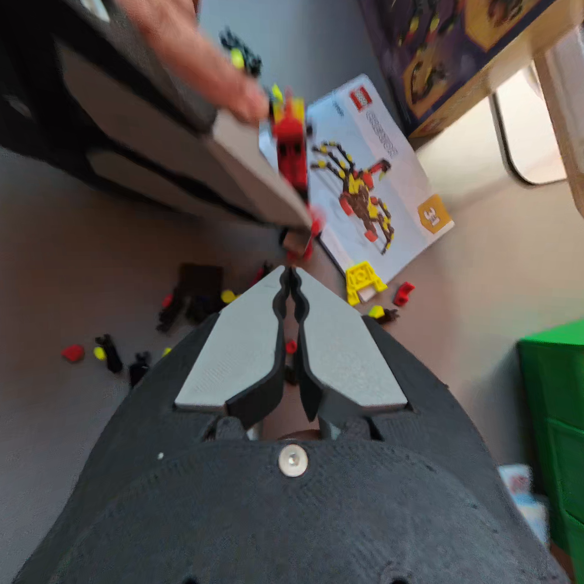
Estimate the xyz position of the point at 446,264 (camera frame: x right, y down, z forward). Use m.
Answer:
(0.125, -0.022, 0.199)

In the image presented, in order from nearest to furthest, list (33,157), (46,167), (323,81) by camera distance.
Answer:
(33,157) → (46,167) → (323,81)

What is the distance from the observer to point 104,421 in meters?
0.137

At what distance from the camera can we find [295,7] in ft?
0.581

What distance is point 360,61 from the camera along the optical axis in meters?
0.188

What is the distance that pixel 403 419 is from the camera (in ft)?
0.201

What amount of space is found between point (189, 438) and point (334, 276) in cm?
13.8

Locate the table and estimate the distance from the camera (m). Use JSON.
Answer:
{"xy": [95, 252], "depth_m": 0.140}

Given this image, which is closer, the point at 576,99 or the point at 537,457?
the point at 576,99

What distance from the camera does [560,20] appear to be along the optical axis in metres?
0.116

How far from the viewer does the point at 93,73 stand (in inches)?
2.70

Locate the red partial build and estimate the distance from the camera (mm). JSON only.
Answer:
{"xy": [290, 148], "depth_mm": 139}

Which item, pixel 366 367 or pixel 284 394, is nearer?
pixel 366 367

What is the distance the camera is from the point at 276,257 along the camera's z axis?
165mm

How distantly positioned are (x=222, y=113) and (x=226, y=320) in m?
0.074

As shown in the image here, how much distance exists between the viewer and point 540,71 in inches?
6.11

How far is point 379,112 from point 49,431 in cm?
29.4

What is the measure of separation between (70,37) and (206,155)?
3.9 centimetres

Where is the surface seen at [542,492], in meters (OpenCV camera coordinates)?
(0.221, 0.177, 0.216)
